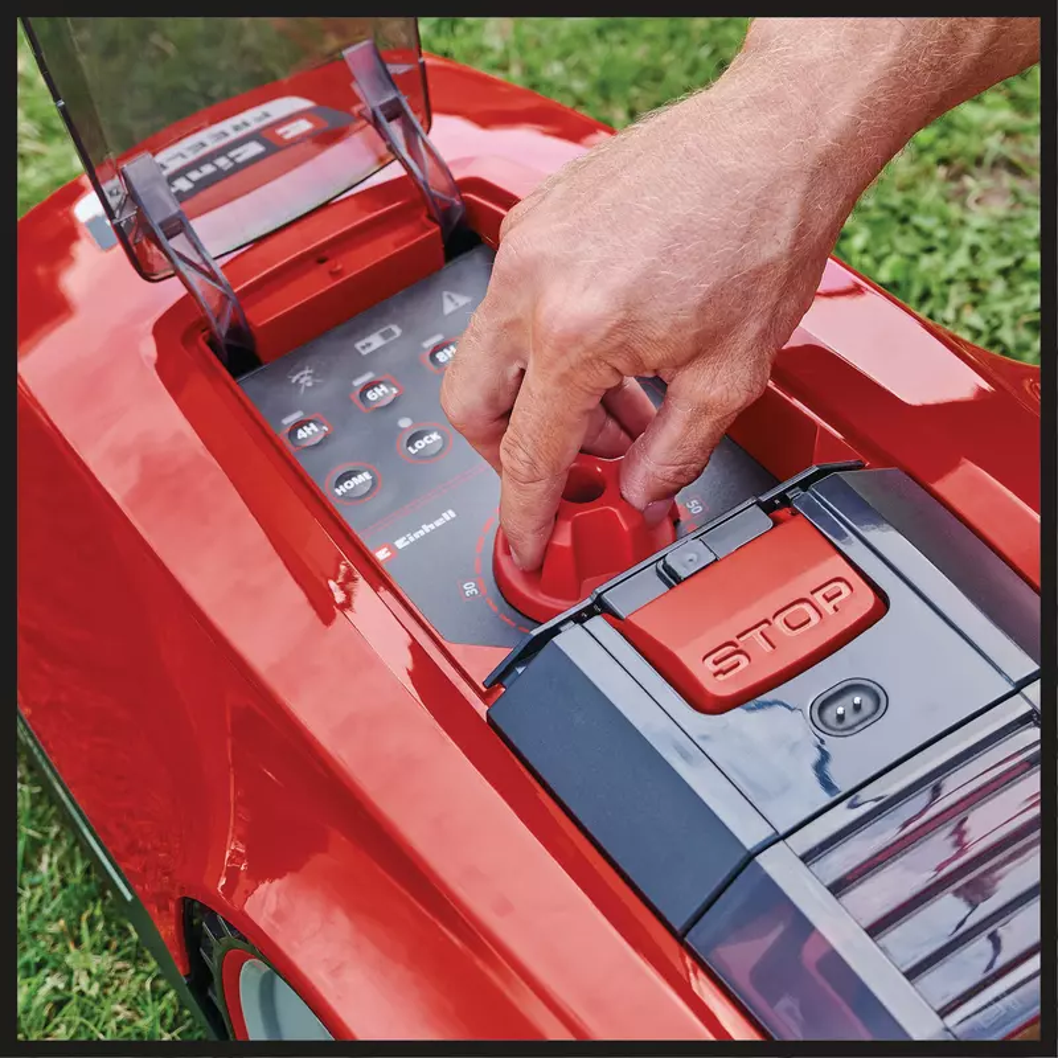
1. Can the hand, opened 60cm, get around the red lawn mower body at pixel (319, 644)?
yes
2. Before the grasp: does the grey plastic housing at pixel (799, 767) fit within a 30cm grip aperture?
yes
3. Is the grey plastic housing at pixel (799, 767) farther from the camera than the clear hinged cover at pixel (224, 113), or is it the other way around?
the clear hinged cover
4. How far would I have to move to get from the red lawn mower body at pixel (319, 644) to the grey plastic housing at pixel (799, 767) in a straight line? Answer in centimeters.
about 19.7cm
